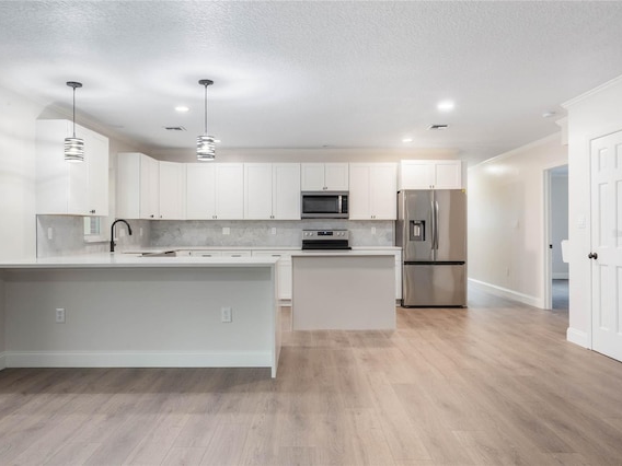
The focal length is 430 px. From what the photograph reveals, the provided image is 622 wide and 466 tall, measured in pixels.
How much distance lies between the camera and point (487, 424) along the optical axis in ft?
8.27

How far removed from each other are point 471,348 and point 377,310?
1082 millimetres

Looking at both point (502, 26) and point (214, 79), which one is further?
point (214, 79)

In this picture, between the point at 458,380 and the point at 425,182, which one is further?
the point at 425,182

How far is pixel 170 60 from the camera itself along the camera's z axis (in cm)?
314

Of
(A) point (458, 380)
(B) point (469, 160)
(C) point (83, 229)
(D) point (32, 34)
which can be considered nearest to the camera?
(D) point (32, 34)

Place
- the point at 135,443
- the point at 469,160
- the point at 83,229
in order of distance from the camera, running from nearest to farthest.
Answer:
the point at 135,443, the point at 83,229, the point at 469,160

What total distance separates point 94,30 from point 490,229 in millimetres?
7111

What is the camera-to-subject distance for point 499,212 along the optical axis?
24.6ft

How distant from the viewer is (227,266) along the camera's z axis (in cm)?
327

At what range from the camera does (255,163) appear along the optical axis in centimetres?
664

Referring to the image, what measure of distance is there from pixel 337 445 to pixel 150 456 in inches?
37.6

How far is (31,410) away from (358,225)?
514cm

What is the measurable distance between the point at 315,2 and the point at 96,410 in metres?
2.80

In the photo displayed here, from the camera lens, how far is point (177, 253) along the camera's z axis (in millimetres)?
6234

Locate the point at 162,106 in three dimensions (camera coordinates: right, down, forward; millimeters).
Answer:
(-1503, -1281, 4314)

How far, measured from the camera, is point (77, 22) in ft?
8.37

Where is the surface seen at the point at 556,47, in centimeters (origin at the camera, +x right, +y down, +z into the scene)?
(170, -128, 301)

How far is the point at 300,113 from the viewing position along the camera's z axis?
4.61 meters

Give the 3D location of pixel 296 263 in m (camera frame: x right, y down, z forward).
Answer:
(-0.17, 0.34, 4.79)

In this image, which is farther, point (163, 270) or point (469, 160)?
point (469, 160)

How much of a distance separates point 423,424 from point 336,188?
4494 millimetres

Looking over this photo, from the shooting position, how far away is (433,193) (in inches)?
253
